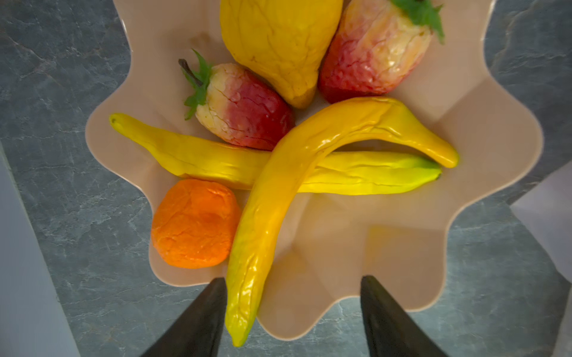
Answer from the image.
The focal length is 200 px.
toward the strawberry seen at (x=382, y=39), the camera-relative depth direction for the peach bowl seen at (x=346, y=237): closer
Horizontal direction the strawberry seen at (x=382, y=39) must be moved in the image to align with the gripper: left.
Sliding the peach bowl seen at (x=346, y=237) over to the strawberry seen at (x=382, y=39) would move it in the image in this vertical direction: up.
Increasing the gripper's distance from the peach bowl seen at (x=346, y=237) requires a lateral move to the left.
